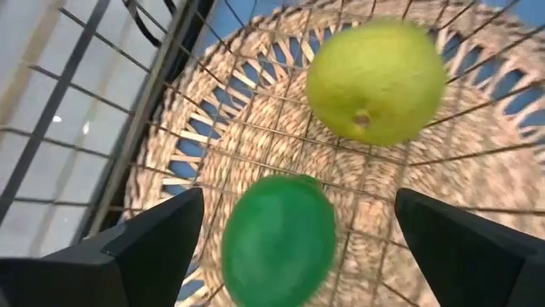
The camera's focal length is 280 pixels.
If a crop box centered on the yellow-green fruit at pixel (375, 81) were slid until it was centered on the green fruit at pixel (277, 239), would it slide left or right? left
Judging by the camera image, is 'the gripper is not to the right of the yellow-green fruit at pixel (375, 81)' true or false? true
